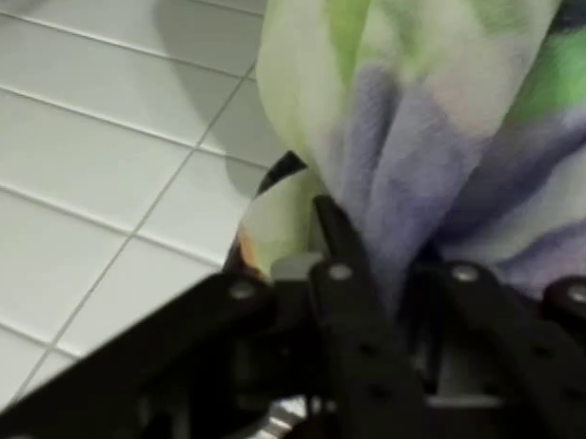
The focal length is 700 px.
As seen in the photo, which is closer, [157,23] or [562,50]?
[562,50]

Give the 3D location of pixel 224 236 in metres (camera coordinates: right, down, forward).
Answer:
(-0.038, 0.009, 0.376)

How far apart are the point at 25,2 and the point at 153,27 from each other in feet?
0.354

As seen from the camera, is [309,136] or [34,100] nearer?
[309,136]

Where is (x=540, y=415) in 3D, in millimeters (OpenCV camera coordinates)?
(30, 24, 89)

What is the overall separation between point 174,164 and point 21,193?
0.292 feet

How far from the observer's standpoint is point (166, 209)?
0.388m

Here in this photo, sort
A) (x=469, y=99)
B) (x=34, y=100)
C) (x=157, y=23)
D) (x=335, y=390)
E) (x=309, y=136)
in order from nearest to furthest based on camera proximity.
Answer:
1. (x=335, y=390)
2. (x=469, y=99)
3. (x=309, y=136)
4. (x=34, y=100)
5. (x=157, y=23)

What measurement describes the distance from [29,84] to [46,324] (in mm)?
191

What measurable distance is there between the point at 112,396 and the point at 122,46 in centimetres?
42.7

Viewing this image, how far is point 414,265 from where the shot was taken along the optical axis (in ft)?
0.466

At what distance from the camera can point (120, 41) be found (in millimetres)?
485

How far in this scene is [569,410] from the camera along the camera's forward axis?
9.0 centimetres

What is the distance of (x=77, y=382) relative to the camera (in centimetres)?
9.5

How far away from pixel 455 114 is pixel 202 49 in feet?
1.221

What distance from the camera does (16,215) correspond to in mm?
378

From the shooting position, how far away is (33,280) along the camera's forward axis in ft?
1.153

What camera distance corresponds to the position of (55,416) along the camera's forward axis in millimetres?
89

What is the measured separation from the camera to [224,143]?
1.385ft

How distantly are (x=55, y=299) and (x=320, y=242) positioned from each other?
9.04 inches

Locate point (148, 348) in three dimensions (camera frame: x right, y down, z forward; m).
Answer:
(-0.021, 0.019, 0.104)

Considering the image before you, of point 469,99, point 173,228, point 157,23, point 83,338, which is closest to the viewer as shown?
point 469,99

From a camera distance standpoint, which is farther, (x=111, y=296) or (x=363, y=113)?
(x=111, y=296)
